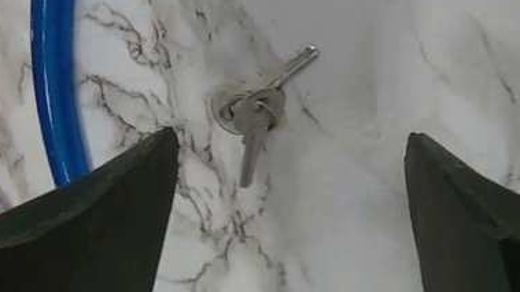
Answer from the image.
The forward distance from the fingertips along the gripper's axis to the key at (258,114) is 34 millimeters.
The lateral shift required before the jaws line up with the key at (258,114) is 14 millimeters left.
